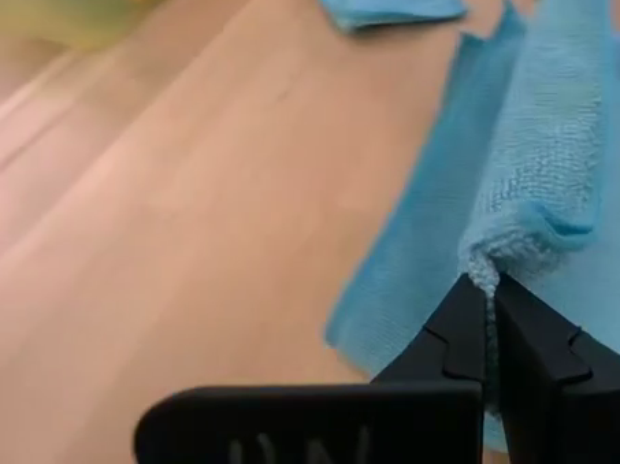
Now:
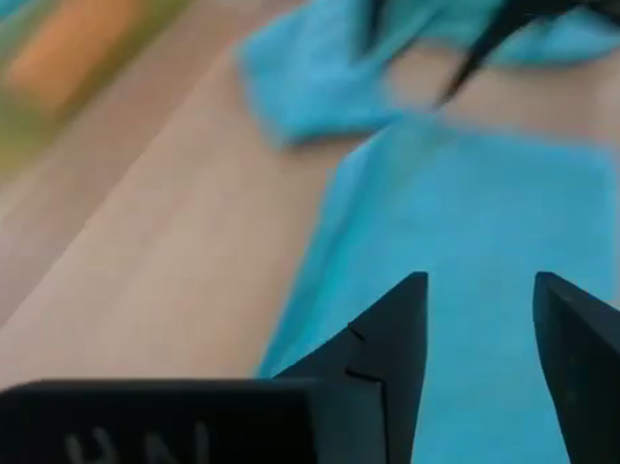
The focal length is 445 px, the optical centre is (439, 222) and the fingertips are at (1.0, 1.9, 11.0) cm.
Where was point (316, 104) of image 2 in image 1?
out of view
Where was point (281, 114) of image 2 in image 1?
[344, 0]
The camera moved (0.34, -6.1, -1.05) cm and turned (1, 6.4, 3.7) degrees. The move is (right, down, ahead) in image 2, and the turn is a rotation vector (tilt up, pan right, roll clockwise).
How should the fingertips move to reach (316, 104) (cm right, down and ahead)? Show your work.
In image 1: out of view, so can't triangulate
Estimated depth: about 29.2 cm
Right of the camera = (x - centre x) * depth / focal length = (316 - 439) * 29.2 / 445 = -8.1 cm
Down from the camera = (y - centre y) * depth / focal length = (104 - 222) * 29.2 / 445 = -7.7 cm
Offset = (right, down, depth) - fingertips = (-8.1, -7.7, 29.2) - (1.0, 1.9, 11.0) = (-9.1, -9.6, 18.2) cm
Would closing now pinch that exact spot? no
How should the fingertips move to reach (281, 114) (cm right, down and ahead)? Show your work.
In image 1: (344, 0)
Lens distortion: small
With the camera's turn undone = (344, 0) rotated by (-1, -6.4, -3.7) degrees = (277, 11)
Shift in y = 11 - 114 = -103 px
Pixels from centre = 11 - 222 = -211 px
Depth = (focal length * move down - pixels from centre * move ahead) / shift = (445 * (-6.1) - (-211) * (-1.05)) / (-103) = (-2714.5 - 221.55) / (-103) = -2936.05 / (-103) = 28.5 cm
Right of the camera = (x - centre x) * depth / focal length = (281 - 439) * 28.5 / 445 = -10.1 cm
Down from the camera = (y - centre y) * depth / focal length = (114 - 222) * 28.5 / 445 = -6.9 cm
Offset = (right, down, depth) - fingertips = (-10.1, -6.9, 28.5) - (1.0, 1.9, 11.0) = (-11.1, -8.8, 17.5) cm
Would closing now pinch that exact spot? no
